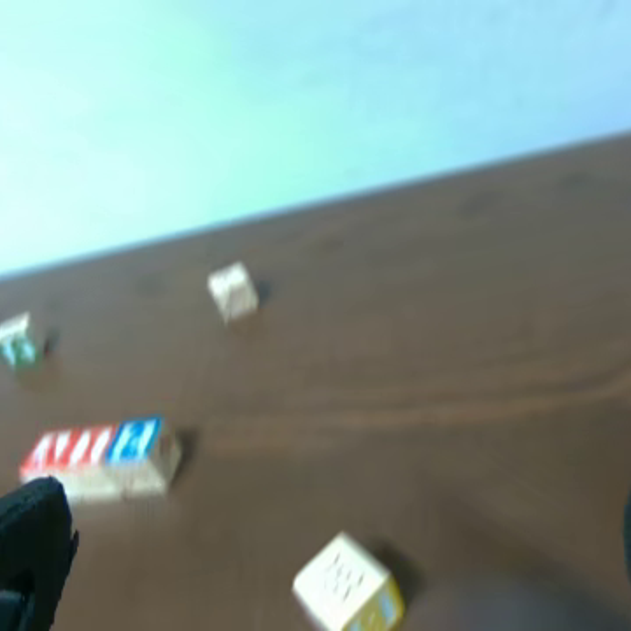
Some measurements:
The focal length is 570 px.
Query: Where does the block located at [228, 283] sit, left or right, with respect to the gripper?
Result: left
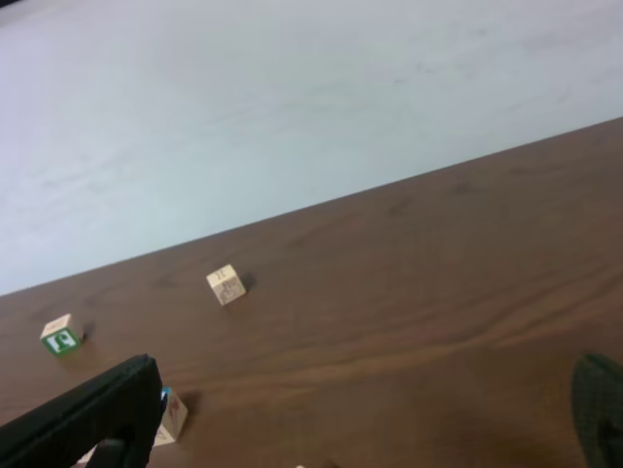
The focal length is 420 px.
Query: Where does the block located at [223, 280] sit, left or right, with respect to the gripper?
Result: left
